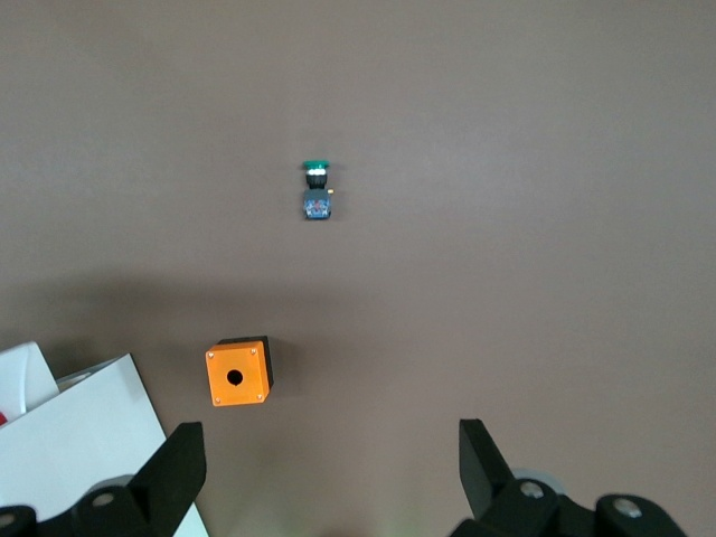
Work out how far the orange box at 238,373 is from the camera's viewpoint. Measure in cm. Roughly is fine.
60 cm
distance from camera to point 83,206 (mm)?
629 mm
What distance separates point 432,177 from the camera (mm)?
610 mm
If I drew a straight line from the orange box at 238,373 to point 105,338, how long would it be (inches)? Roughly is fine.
9 in
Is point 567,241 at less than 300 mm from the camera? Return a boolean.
false
